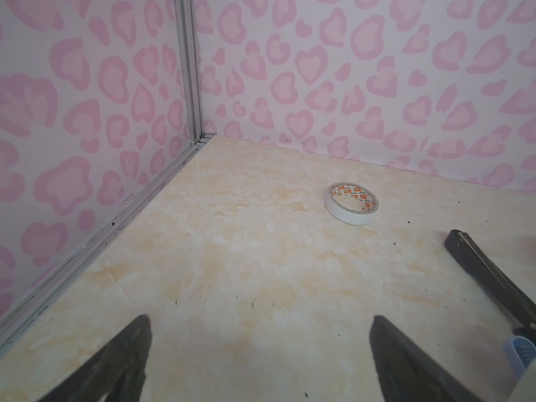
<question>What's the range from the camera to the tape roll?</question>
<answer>About 40.8 cm.</answer>
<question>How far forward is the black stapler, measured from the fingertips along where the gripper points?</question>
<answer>16.8 cm more.</answer>
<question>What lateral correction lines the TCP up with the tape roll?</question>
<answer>Approximately 14.9 cm right.</answer>
